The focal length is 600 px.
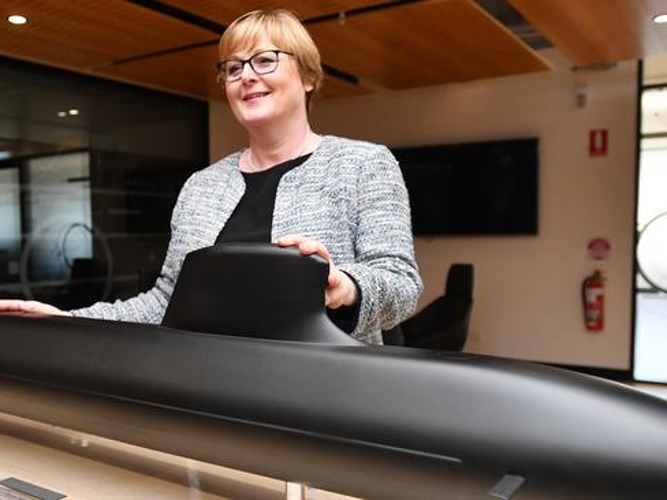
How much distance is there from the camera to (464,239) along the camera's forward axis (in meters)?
4.68

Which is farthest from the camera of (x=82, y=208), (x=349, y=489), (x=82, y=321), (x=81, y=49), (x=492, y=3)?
(x=82, y=208)

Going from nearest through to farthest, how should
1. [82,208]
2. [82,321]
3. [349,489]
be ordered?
[349,489], [82,321], [82,208]

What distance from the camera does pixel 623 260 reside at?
4.12 metres

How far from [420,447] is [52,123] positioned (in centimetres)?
432

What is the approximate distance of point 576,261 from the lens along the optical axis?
4.27m

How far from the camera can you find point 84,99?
4.47 m

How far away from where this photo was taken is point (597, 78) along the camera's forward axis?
4115mm

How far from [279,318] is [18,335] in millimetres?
524

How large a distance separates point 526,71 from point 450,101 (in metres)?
0.69

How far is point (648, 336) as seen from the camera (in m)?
4.13

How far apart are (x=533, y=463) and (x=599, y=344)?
4004 mm

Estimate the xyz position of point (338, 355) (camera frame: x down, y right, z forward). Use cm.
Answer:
(13, 1, 71)

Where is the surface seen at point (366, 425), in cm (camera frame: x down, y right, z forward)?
(19, 4, 66)

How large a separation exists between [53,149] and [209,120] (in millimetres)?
1600

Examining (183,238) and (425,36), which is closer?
(183,238)

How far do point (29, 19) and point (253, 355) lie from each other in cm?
313

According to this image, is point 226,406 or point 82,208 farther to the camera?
point 82,208

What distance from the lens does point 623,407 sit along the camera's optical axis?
0.61m

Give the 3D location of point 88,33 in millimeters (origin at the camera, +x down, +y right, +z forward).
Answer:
(-1229, -1392, 3387)

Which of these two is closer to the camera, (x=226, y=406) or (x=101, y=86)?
(x=226, y=406)

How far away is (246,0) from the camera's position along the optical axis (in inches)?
113

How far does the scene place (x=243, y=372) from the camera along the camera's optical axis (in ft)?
2.45
